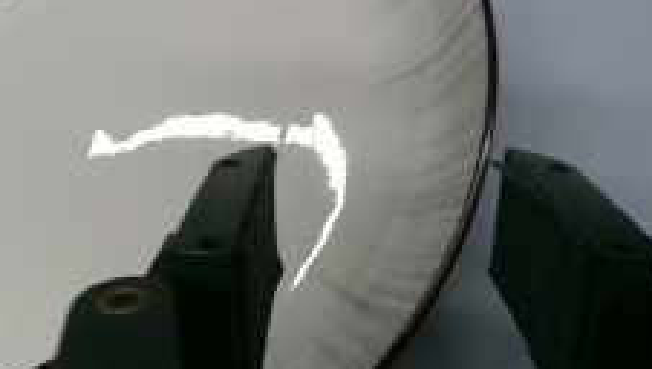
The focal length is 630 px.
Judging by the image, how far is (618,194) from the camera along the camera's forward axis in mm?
136

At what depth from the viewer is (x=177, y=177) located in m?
0.149

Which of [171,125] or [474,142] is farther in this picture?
[171,125]

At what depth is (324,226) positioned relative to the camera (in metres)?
0.136

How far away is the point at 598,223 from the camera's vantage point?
0.257 ft

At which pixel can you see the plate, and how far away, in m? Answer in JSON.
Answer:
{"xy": [85, 47], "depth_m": 0.166}

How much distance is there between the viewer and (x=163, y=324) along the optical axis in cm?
6.7

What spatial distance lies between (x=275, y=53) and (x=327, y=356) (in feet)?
0.249

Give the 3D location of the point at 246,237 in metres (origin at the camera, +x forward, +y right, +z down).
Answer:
(0.079, -0.010, 0.007)

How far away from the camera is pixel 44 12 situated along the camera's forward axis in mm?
172

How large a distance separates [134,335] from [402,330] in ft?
0.160

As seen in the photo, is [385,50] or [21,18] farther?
[21,18]

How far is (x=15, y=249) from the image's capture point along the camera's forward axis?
0.493ft

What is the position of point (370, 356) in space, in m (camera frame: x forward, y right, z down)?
(0.104, 0.007, 0.028)

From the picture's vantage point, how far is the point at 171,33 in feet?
0.533

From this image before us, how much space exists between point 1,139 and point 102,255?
0.045m

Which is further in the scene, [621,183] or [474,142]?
[621,183]
